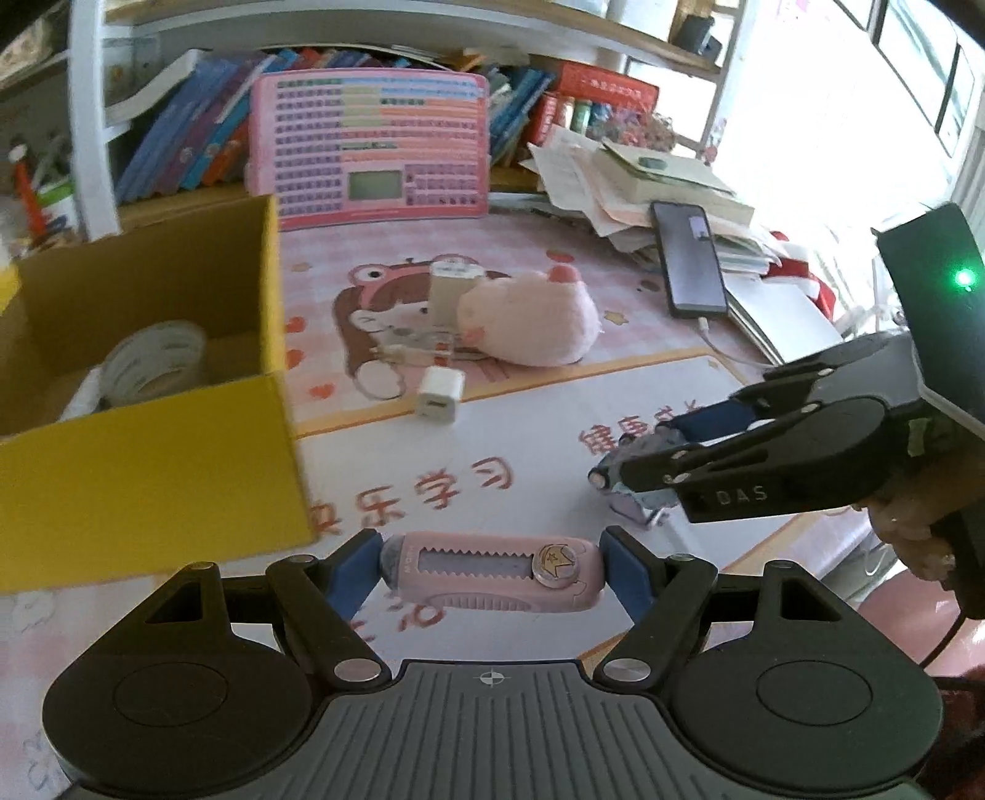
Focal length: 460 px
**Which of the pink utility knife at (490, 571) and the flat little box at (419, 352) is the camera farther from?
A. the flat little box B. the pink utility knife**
A. the flat little box

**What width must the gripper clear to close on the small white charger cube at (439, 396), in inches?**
1.1in

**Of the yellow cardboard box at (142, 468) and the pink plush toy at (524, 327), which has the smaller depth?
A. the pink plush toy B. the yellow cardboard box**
B. the yellow cardboard box

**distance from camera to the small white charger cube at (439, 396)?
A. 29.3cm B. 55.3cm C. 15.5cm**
A. 29.3cm

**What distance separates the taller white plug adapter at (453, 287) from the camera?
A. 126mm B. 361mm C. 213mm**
B. 361mm

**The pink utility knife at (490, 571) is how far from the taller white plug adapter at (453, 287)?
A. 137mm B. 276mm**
B. 276mm

